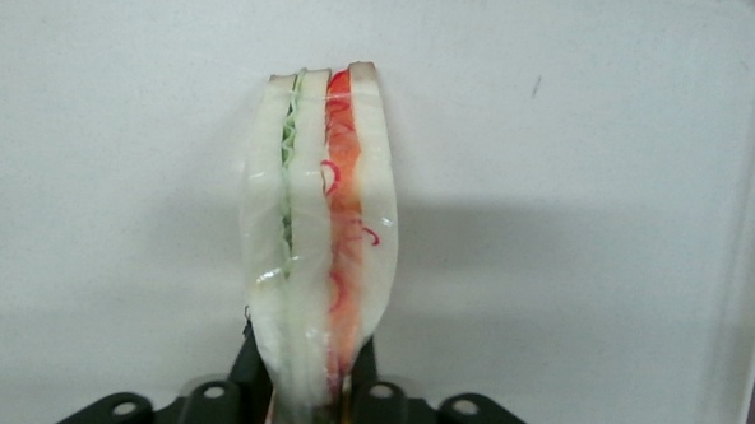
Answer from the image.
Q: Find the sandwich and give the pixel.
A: (318, 241)
